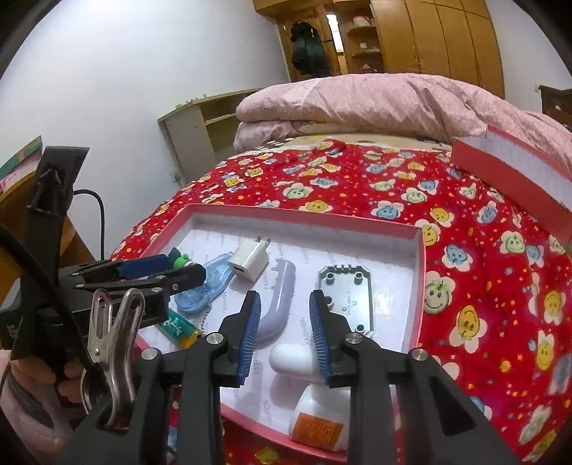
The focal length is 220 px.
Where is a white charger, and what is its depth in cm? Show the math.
Position in the image: (249, 260)
Edge pixels: (238, 247), (265, 266)
Apparent span = sqrt((265 - 238)^2 + (266 - 247)^2) = 33 px
Physical span: about 3.0 cm
Depth = focal length * physical span / apparent span = 220 * 3.0 / 33 = 20.0 cm
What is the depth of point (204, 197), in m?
0.38
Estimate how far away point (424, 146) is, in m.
0.47
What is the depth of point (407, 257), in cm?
17.3
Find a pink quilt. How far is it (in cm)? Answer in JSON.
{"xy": [442, 108], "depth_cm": 42.7}
